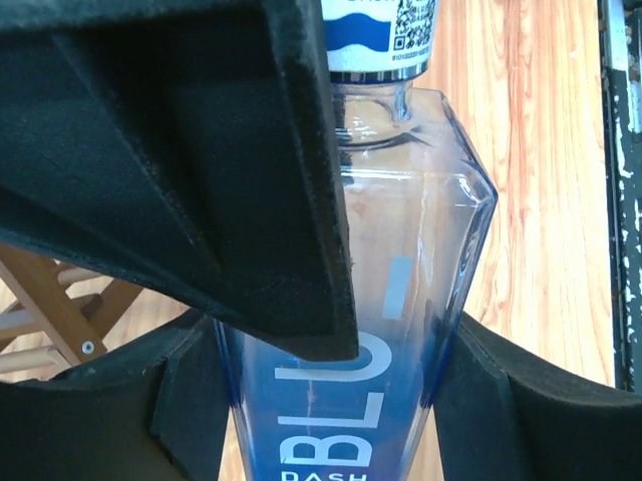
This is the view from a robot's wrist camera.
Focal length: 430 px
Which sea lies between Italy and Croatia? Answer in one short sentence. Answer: The Adriatic Sea lies between Italy and Croatia.
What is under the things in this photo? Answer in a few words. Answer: A light wood-grain surface
Depth estimate for the spot at <136, 137>, please. Answer: 5.3 cm.
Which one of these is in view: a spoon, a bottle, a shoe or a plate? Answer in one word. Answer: Bottle
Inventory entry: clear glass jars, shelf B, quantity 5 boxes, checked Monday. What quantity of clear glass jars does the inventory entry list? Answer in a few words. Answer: 5 boxes
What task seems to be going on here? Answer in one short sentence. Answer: A gripper seems to be grasping or handling a bottle.
What's the distance to the wine bottle located at <376, 301> from the camera position? Answer: 9.4 cm.
